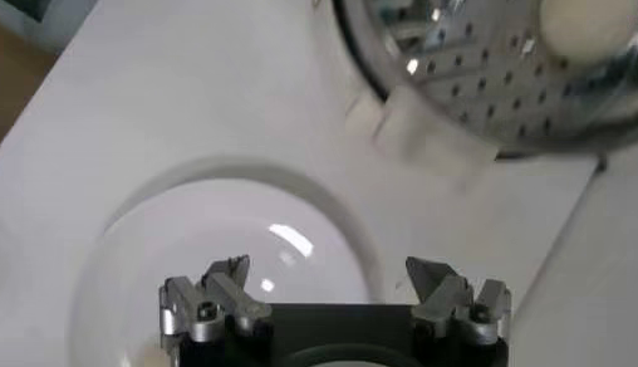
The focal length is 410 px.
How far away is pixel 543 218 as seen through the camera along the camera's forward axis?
1.698 feet

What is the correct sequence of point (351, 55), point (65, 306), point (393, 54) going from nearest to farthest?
point (393, 54) → point (351, 55) → point (65, 306)

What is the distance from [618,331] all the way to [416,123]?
1.561ft

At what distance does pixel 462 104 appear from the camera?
0.337 metres

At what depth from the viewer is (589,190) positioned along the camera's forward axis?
0.527 meters

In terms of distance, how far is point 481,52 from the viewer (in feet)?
1.105

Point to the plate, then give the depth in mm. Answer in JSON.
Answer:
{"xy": [219, 224], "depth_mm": 439}

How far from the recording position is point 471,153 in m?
0.288

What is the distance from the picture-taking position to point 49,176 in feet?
1.376

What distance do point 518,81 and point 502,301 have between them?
24.0cm

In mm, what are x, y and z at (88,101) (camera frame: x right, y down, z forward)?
(-243, -87, 422)

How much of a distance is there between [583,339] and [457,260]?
0.204m

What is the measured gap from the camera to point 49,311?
1.400 ft

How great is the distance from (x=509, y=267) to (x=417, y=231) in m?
0.128

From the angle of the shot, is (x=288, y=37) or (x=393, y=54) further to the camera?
(x=288, y=37)

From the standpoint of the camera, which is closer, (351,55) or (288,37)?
(351,55)

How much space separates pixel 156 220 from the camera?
42.2 cm

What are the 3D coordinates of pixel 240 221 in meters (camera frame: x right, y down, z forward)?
(-0.084, 0.041, 0.441)

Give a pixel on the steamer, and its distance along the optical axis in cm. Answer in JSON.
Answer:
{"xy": [506, 74], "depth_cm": 34.4}
